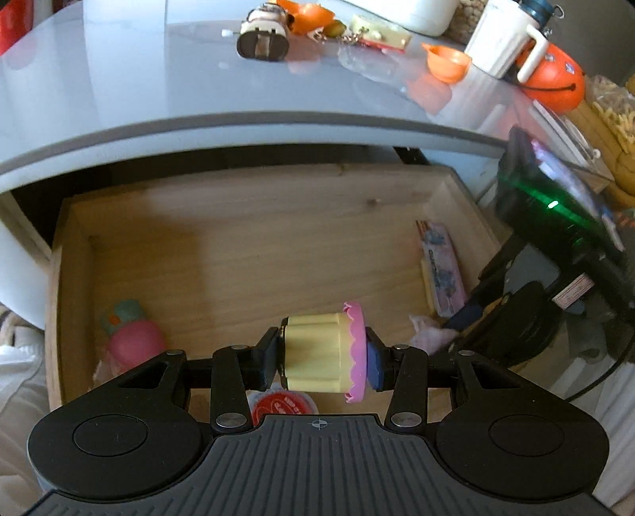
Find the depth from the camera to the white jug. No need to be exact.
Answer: 28 centimetres
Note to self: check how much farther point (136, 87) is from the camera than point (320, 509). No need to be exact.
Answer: 10 centimetres
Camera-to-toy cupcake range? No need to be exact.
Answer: 12 centimetres
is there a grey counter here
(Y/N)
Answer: Y
